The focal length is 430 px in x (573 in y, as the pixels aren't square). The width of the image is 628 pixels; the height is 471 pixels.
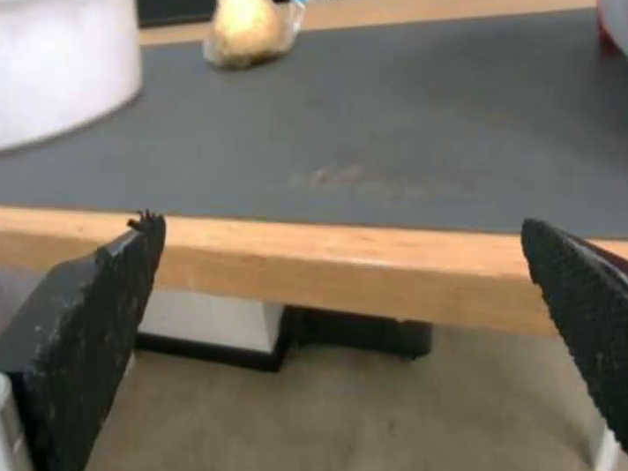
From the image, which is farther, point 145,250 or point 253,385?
point 253,385

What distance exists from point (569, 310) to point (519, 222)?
10.9cm

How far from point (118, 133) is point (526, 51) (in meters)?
0.368

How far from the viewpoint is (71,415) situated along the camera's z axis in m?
0.078

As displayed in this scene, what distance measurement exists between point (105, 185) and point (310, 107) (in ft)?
0.528

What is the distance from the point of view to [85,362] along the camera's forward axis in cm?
8.2

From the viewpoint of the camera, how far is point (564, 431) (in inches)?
40.18

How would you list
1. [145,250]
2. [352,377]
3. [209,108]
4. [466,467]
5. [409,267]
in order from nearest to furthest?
[145,250] → [409,267] → [209,108] → [466,467] → [352,377]

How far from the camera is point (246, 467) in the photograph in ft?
3.443

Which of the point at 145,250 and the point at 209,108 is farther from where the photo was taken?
the point at 209,108

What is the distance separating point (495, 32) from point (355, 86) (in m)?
0.183

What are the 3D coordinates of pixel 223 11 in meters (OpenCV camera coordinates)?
(-0.095, -0.178, 0.452)

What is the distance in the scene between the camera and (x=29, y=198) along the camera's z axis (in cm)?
30.5

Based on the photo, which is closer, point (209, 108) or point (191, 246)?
point (191, 246)

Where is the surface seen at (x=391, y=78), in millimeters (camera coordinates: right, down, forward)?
(68, -103, 378)

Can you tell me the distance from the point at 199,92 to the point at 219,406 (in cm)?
90.0

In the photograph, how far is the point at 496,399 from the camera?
1102mm

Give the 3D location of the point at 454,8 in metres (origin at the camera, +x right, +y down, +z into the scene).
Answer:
(0.195, -0.236, 0.595)

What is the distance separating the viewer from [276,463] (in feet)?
3.433

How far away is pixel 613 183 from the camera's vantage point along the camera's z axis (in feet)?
0.717

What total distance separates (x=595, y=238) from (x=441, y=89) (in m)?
0.179

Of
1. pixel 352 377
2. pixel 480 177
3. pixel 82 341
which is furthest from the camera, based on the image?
pixel 352 377

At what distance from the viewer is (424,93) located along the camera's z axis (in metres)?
0.341
